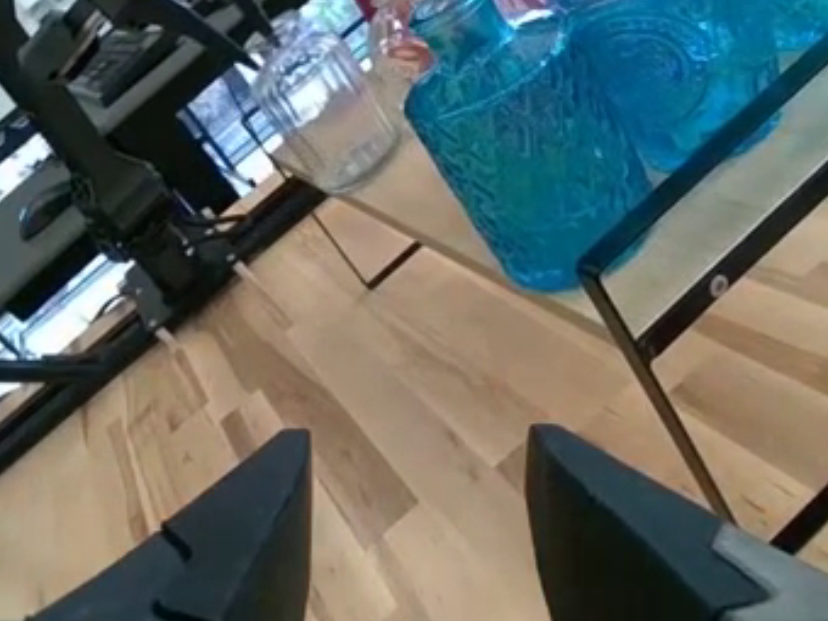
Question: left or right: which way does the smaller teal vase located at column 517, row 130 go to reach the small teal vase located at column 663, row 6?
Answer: right

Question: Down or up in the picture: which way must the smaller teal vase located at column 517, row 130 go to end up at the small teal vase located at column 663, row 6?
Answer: up

